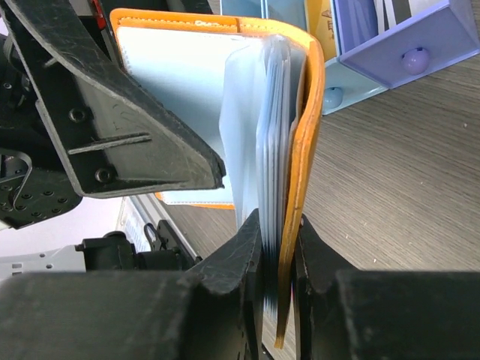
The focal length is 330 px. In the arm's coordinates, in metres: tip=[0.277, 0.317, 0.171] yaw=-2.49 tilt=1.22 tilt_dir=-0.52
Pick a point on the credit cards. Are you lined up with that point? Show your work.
Credit cards: pixel (270, 142)
Spot straight below the gripper: (423, 225)
Offset right in the picture ~ 0.046 m (as if seen from straight overhead; perspective puts the point's pixel left of the landing spot)
Offset up in the picture ~ 0.016 m
Picture right, in the arm's axes = (cos(yaw), sin(yaw)) = (cos(-2.49), sin(-2.49)) = (-0.795, -0.606)
Picture up, in the arm's axes = (-sin(yaw), cos(yaw)) = (0.606, -0.795)
Move = offset right * picture right + offset up * picture up = 0.046 * (-0.795, -0.606) + 0.016 * (0.606, -0.795) = (-0.027, -0.041) m
New position = tip + move = (0.277, 0.317) + (-0.027, -0.041) = (0.250, 0.276) m
Length of the move = sqrt((-0.027)**2 + (-0.041)**2) = 0.049 m
Lined up (within 0.02 m)? 0.049 >= 0.02, so no
